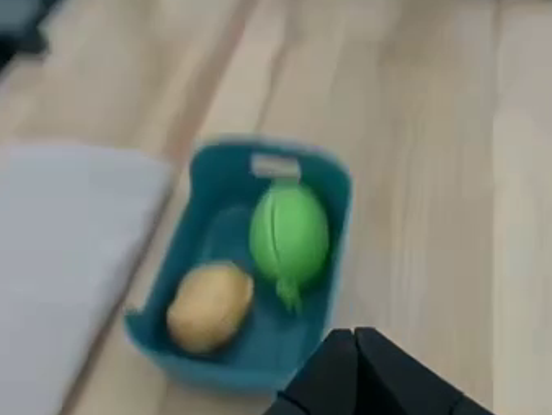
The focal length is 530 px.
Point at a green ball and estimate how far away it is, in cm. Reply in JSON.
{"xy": [288, 226], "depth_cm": 31.2}
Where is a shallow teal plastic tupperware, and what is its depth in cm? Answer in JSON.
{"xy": [237, 165], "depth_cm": 34.2}
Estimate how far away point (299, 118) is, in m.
0.426
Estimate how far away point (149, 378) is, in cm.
29.8
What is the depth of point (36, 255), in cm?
32.1
